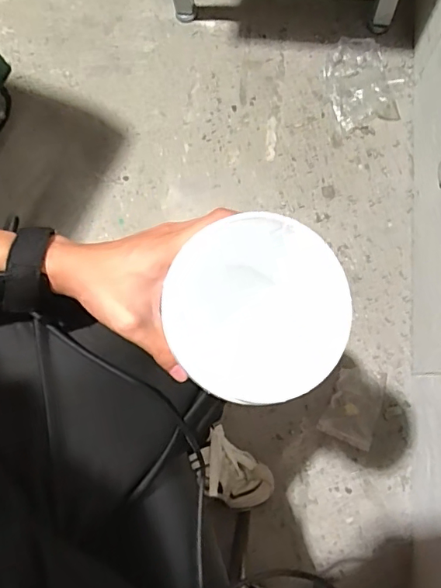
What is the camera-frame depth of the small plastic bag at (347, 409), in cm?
89.3
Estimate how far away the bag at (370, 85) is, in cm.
103.0
